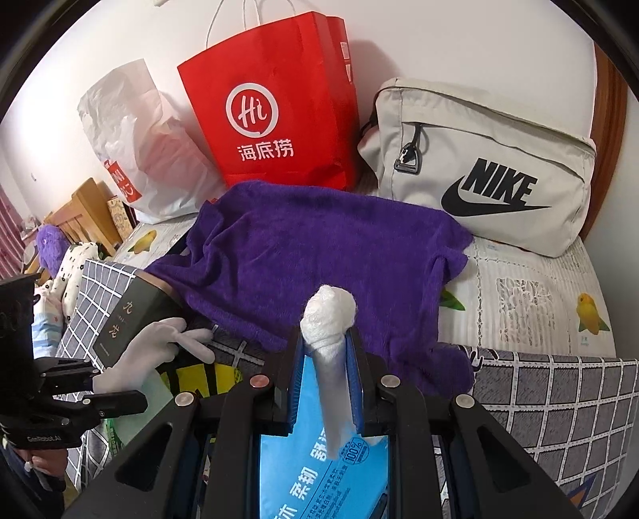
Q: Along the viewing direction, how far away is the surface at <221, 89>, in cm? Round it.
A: Roughly 25cm from the viewpoint.
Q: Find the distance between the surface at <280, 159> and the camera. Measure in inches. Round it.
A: I'd estimate 13in.
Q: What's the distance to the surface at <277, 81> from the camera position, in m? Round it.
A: It's 0.23m away.
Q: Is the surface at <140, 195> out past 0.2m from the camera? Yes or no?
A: Yes
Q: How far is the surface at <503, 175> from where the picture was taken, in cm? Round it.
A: I'd say 20cm.
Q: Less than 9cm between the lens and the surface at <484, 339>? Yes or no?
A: No
